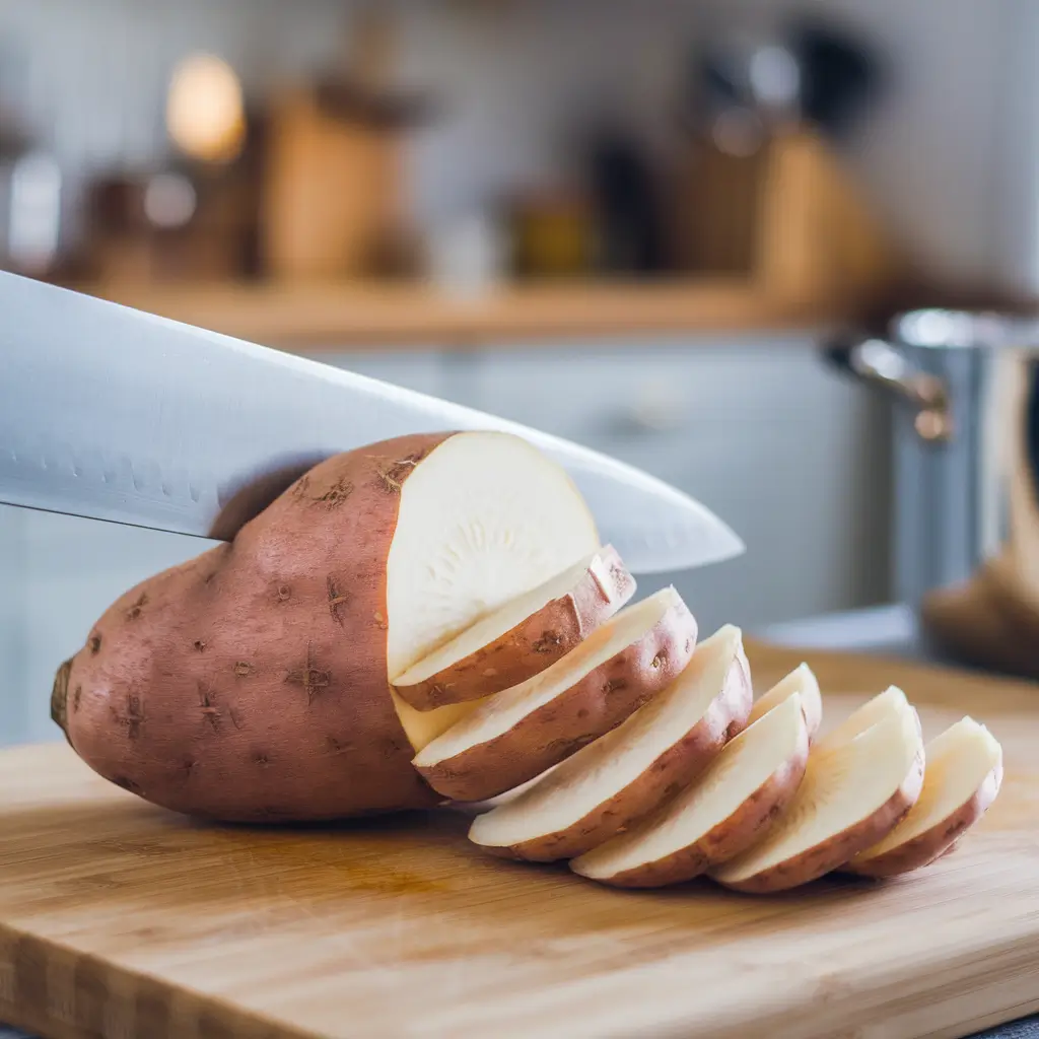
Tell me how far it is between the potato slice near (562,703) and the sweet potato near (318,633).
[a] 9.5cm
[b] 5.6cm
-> b
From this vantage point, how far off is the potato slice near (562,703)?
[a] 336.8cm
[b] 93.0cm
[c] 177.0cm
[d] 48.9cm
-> d
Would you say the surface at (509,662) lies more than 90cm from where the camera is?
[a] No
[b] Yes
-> a
